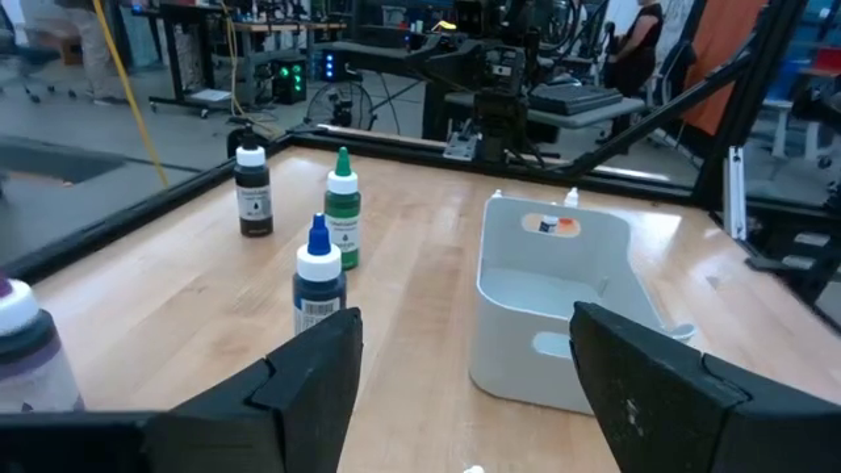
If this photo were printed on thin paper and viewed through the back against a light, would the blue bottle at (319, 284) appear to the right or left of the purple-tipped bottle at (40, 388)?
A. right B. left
B
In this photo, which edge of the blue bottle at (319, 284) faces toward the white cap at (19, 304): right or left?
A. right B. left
B
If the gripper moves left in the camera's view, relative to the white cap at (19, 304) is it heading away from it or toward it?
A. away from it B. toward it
B
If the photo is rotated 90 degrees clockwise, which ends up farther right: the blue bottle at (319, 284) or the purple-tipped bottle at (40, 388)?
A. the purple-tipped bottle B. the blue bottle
B
